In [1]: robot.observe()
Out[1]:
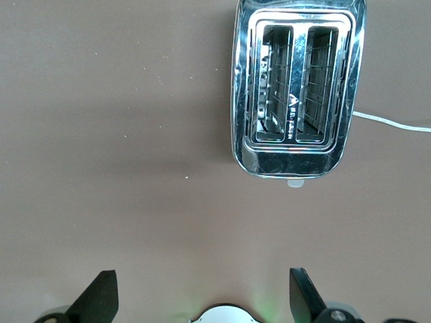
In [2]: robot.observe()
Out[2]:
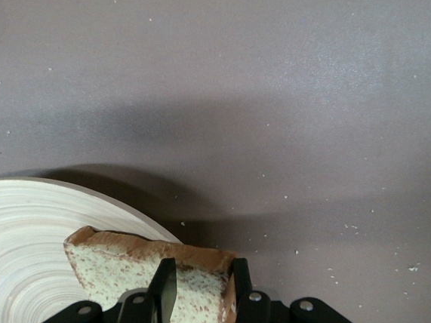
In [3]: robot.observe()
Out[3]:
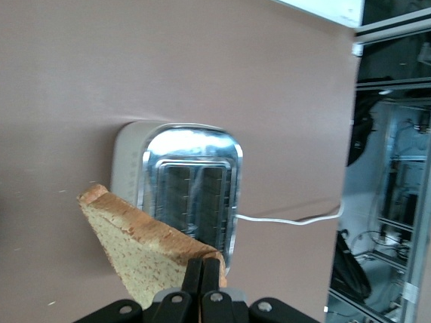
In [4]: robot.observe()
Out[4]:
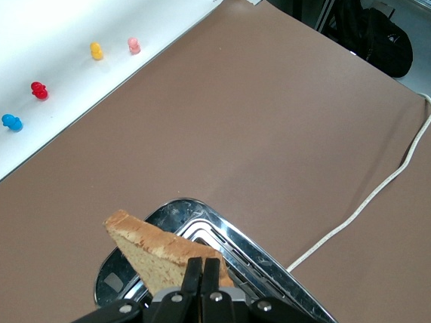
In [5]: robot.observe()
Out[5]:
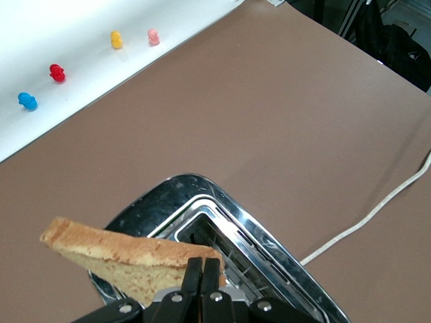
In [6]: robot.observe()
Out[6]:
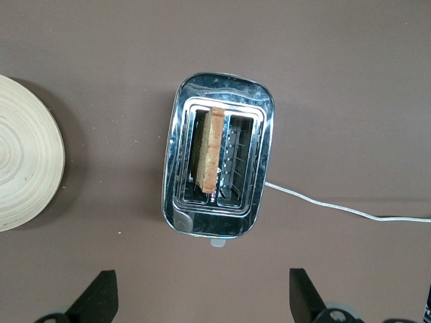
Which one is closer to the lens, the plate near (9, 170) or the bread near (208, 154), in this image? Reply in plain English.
The bread is closer.
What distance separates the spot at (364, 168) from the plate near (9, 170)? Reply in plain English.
Roughly 73.9 centimeters in a straight line.
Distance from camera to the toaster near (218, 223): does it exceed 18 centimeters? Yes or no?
Yes
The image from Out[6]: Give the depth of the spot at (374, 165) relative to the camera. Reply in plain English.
64.8 centimeters or so.
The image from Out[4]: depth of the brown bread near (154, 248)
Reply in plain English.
It's roughly 17.8 centimeters from the lens.
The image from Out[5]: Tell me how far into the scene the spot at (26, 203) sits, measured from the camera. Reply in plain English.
Somewhere near 47.1 centimeters.
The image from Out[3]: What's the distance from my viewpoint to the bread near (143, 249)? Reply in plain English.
That's 18.0 centimeters.
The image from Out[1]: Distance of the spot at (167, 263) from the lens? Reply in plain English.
Maybe 66.3 centimeters.
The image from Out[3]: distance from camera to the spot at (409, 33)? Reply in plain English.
It's roughly 70.4 centimeters from the lens.
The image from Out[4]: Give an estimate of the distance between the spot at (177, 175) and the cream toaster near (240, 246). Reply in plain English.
About 24.7 centimeters.
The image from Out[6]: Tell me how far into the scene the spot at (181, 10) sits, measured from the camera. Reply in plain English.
Estimated at 58.2 centimeters.
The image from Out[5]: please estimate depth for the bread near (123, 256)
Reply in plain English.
The depth is 17.6 centimeters.
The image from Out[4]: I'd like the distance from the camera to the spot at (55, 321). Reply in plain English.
It's roughly 42.1 centimeters from the lens.
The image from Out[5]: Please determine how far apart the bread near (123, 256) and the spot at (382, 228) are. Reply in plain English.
About 43.2 centimeters.
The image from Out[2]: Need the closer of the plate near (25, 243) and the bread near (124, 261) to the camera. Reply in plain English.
The bread is closest.
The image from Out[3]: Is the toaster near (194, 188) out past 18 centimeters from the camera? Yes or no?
Yes
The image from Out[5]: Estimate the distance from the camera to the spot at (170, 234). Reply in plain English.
About 27.5 centimeters.
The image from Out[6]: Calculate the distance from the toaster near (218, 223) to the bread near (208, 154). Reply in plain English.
Approximately 11.8 centimeters.
